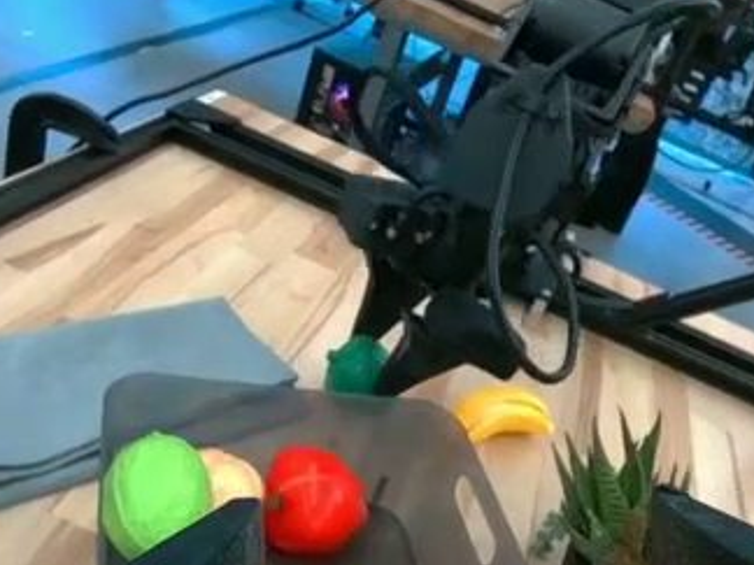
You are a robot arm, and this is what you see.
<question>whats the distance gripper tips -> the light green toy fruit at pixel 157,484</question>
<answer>24.5 centimetres</answer>
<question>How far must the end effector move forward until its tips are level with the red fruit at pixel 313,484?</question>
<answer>26.2 centimetres</answer>
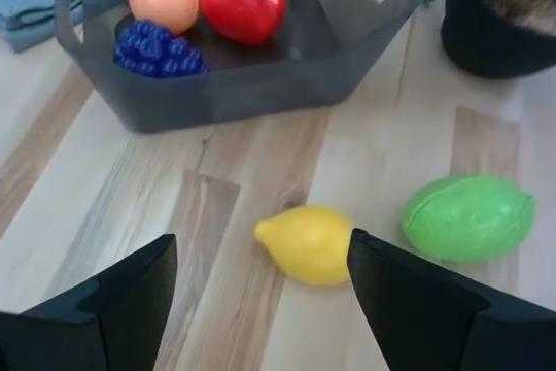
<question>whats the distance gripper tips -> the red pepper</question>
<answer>18.3 centimetres</answer>
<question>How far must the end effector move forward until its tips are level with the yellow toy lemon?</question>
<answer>5.7 centimetres</answer>
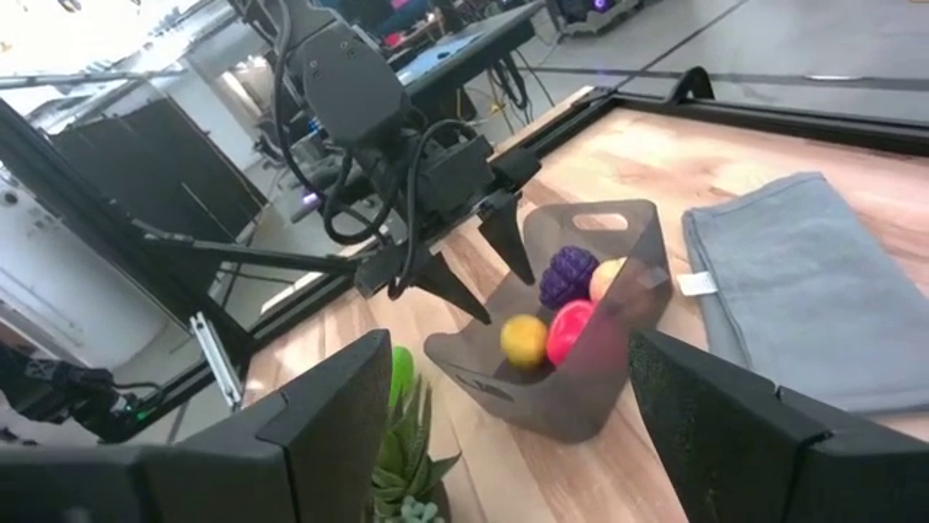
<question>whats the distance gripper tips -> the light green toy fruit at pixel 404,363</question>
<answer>38.1 centimetres</answer>
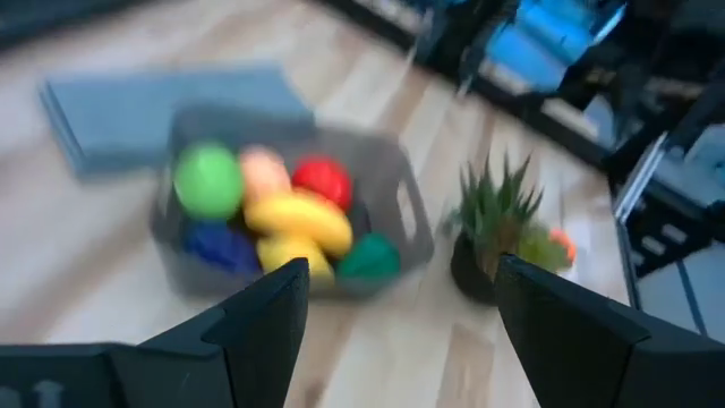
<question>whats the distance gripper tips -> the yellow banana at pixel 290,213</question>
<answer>18.6 centimetres</answer>
